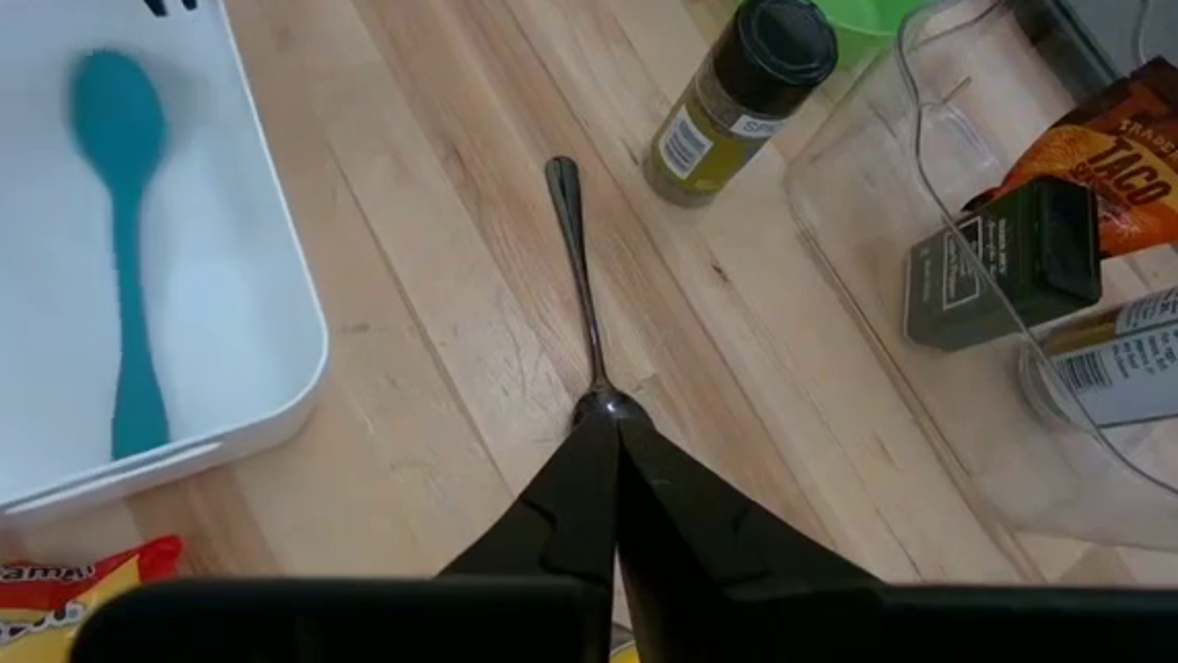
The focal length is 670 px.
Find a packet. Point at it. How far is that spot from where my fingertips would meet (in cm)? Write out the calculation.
Where the fingertips would meet: at (618, 442), depth ≈ 10.9 cm
Packet: at (1127, 145), depth ≈ 30.1 cm
Ahead = object depth - fingertip depth = 30.1 - 10.9 = 19.2 cm
Right of the fingertips ≈ 25.0 cm
Down from the fingertips ≈ -10.2 cm
Total distance = sqrt(ahead^2 + right^2 + down^2) = sqrt(19.2^2 + 25.0^2 + (-10.2)^2) = 33.1 cm
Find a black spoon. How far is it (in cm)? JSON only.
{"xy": [616, 400], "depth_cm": 29.9}
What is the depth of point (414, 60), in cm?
33.9
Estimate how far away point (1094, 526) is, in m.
0.31
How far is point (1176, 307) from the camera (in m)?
0.29
